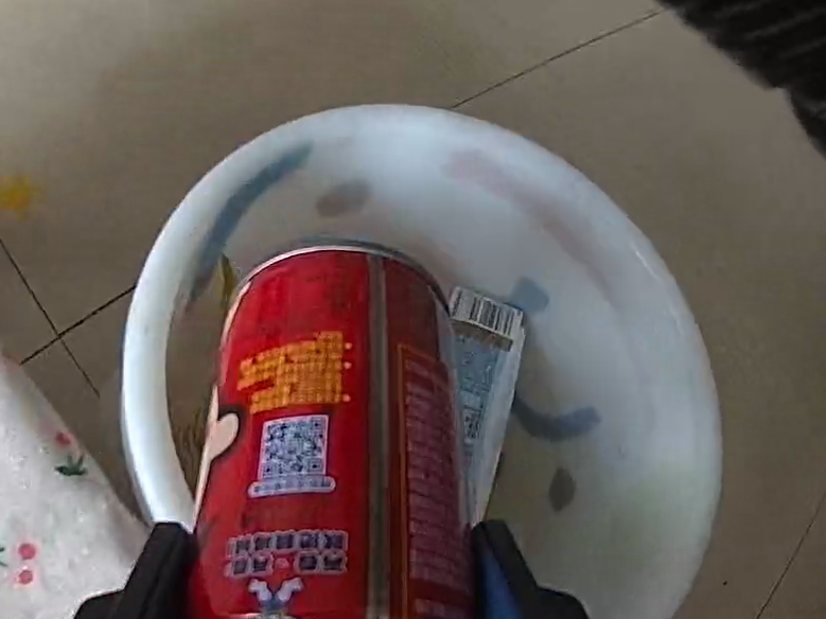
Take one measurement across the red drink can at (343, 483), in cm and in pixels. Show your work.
Real size ≈ 4.3 cm
Edges: (200, 483), (462, 483)
Size in pixels = 462 - 200 = 262 px
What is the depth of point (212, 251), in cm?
17.1
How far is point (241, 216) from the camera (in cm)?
18.1
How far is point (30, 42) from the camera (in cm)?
51.1
